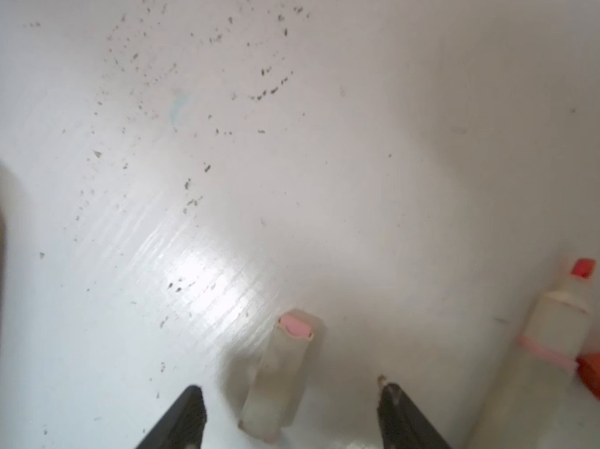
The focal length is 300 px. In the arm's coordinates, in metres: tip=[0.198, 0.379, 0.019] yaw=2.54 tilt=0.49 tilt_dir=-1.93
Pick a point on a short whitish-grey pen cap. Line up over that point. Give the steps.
Short whitish-grey pen cap: pixel (278, 374)
Where the gripper would land: (290, 396)
Error right in the picture: about -0.005 m
Error up in the picture: about 0.007 m
Picture right, in the arm's axes = (cos(yaw), sin(yaw)) = (cos(2.54), sin(2.54)) = (-0.824, 0.566)
Picture up, in the arm's axes = (-sin(yaw), cos(yaw)) = (-0.566, -0.824)
Move = error right * picture right + error up * picture up = -0.005 * (-0.824, 0.566) + 0.007 * (-0.566, -0.824) = (0.000, -0.009) m
Target = tip + move = (0.198, 0.379) + (0.000, -0.009) = (0.198, 0.370) m
Distance to move = sqrt(0.000^2 + (-0.009)^2) = 0.009 m
Lined up before the move (within 0.02 m)? 0.009 < 0.02, so yes
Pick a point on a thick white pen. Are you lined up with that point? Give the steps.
Thick white pen: pixel (538, 356)
Where the gripper would land: (290, 396)
Error right in the picture: about 0.074 m
Error up in the picture: about 0.017 m
Picture right, in the arm's axes = (cos(yaw), sin(yaw)) = (cos(2.54), sin(2.54)) = (-0.824, 0.566)
Picture up, in the arm's axes = (-sin(yaw), cos(yaw)) = (-0.566, -0.824)
Move = error right * picture right + error up * picture up = 0.074 * (-0.824, 0.566) + 0.017 * (-0.566, -0.824) = (-0.071, 0.028) m
Target = tip + move = (0.198, 0.379) + (-0.071, 0.028) = (0.127, 0.407) m
Distance to move = sqrt((-0.071)^2 + 0.028^2) = 0.076 m
Lined up (within 0.02 m)? 0.076 >= 0.02, so no
